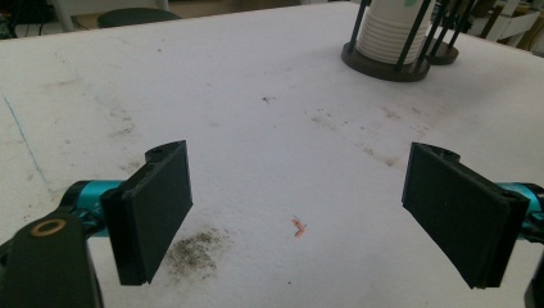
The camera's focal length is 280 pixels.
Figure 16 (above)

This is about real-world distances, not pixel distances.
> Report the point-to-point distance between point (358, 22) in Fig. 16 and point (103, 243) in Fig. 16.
333 mm
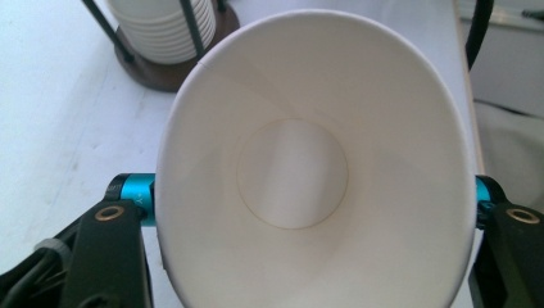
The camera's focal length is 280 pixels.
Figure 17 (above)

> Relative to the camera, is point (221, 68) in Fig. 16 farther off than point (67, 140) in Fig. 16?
yes
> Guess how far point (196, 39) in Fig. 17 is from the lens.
191 mm
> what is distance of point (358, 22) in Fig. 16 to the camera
327 mm
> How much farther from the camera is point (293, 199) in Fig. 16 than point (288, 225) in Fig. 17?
58 mm
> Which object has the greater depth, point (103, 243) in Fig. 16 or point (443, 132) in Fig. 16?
point (443, 132) in Fig. 16
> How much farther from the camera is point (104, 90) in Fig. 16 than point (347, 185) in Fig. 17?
135 mm
